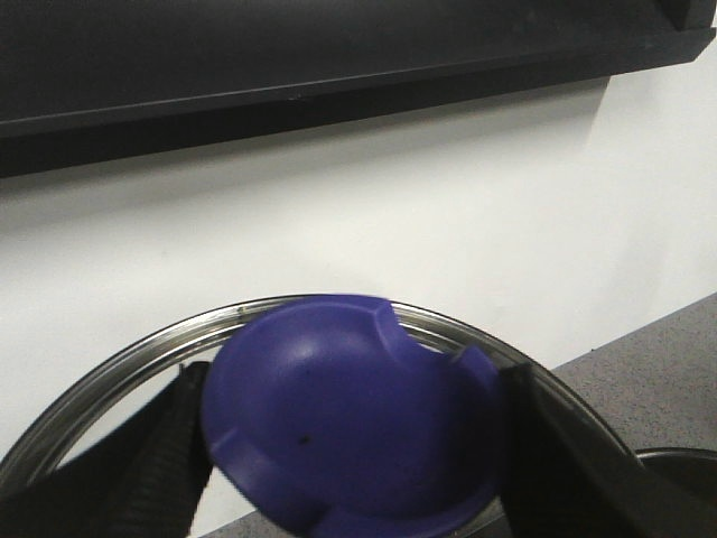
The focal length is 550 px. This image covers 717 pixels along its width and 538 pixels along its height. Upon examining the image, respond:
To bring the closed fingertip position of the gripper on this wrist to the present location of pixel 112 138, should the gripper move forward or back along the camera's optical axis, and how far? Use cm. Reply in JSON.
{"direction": "forward", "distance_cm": 10.5}

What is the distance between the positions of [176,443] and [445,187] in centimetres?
33.2

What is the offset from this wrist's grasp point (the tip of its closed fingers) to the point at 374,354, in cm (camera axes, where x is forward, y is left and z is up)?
(1.0, -0.4, 0.8)

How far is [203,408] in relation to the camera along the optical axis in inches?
4.10

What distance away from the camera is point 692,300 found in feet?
2.16

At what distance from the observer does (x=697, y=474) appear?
1.071 ft

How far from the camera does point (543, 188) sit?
461mm

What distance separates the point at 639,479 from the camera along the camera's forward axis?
0.07 m

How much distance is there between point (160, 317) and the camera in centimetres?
32.8

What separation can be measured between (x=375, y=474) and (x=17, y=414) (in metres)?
0.28

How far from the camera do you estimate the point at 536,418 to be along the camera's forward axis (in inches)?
3.96

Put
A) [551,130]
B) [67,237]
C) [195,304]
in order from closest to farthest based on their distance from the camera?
1. [67,237]
2. [195,304]
3. [551,130]

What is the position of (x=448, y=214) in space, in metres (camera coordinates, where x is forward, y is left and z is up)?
(0.417, -0.068, 0.024)

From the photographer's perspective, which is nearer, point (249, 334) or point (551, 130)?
point (249, 334)

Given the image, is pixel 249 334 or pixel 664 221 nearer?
pixel 249 334

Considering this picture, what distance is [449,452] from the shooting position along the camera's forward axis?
10.8 cm

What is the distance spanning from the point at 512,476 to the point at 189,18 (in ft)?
0.72

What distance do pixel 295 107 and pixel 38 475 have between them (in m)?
0.21

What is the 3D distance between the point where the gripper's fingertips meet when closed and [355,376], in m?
0.008

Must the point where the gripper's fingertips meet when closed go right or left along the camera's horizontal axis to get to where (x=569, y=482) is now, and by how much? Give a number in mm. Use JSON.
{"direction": "right", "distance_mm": 34}

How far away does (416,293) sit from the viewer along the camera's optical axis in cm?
42.7

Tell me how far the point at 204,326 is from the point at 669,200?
0.53 metres

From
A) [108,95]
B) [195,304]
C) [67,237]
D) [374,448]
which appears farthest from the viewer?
[195,304]

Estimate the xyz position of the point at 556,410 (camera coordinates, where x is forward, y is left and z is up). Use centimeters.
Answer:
(9.5, -3.4, -2.8)

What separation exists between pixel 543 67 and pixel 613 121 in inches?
7.21

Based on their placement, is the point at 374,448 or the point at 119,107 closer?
the point at 374,448

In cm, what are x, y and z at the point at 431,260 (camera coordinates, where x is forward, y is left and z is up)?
(42.4, -5.6, -1.1)
